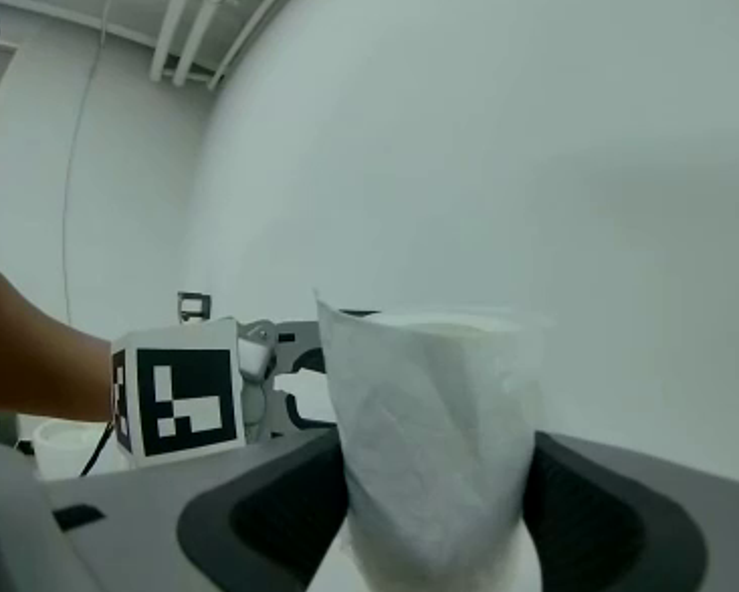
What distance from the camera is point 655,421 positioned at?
16.9 cm

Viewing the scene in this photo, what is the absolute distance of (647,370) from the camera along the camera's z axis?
17.8 centimetres

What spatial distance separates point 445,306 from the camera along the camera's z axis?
0.334m

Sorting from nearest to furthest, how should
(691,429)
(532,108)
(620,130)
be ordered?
(691,429)
(620,130)
(532,108)

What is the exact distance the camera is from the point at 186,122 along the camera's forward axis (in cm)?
196.3

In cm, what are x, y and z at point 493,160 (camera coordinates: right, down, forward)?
(13.1, -14.9, 29.3)

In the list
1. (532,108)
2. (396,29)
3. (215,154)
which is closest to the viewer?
(532,108)

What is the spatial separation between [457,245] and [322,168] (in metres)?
0.364

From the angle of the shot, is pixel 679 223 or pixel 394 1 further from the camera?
pixel 394 1

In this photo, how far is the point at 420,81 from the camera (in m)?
0.384

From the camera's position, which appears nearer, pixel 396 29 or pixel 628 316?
pixel 628 316

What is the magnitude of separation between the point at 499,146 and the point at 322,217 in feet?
1.141

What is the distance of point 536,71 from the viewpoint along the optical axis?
0.826 feet

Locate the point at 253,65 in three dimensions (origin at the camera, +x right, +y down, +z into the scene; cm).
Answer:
(-60.6, -108.6, 124.8)

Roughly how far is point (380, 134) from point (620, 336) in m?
0.425

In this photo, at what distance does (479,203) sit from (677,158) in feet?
0.651

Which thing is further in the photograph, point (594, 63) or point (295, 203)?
point (295, 203)

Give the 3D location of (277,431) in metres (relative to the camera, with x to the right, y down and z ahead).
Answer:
(-0.072, 0.102, 0.224)

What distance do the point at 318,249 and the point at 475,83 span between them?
37.0 cm

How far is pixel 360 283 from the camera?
45.2 centimetres

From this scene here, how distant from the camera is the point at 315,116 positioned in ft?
2.038

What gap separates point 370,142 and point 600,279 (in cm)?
39.5

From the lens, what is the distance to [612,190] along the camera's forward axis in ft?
0.659
